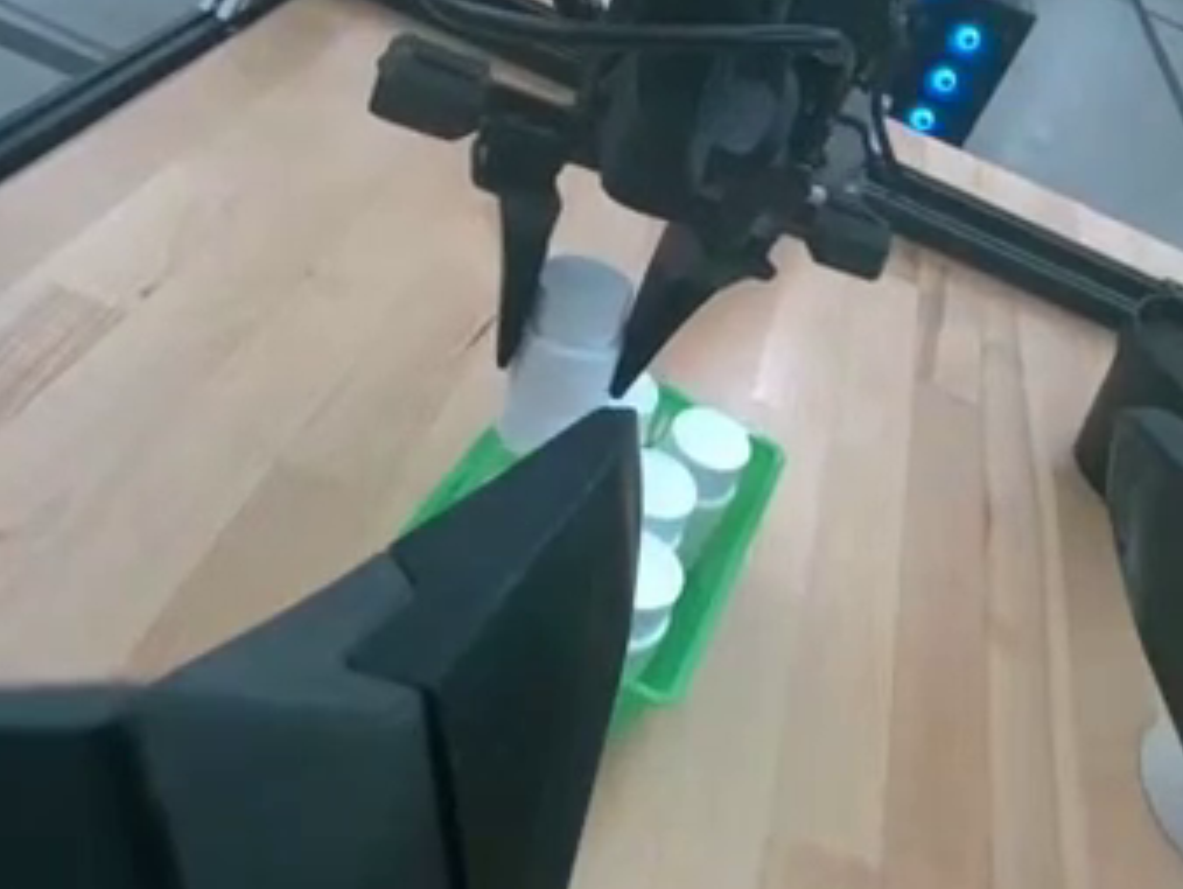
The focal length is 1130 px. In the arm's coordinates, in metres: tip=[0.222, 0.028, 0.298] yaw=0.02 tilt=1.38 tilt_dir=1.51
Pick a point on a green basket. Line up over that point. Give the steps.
Green basket: at (659, 687)
Where the gripper would land: below the image
Error right in the image ≈ 0.061 m
Error up in the image ≈ 0.180 m
Image right, in the arm's axes = (cos(yaw), sin(yaw)) = (cos(0.02), sin(0.02)) = (1.000, 0.020)
Image up, in the arm's axes = (-sin(yaw), cos(yaw)) = (-0.020, 1.000)
Move = error right · image right + error up · image up = 0.061 · (1.000, 0.020) + 0.180 · (-0.020, 1.000) = (0.057, 0.181) m
Target = tip + move = (0.222, 0.028) + (0.057, 0.181) = (0.279, 0.209) m
Length of the move = √(0.057² + 0.181²) = 0.190 m
Lined up before the move (within 0.02 m)? 0.190 ≥ 0.02, so no
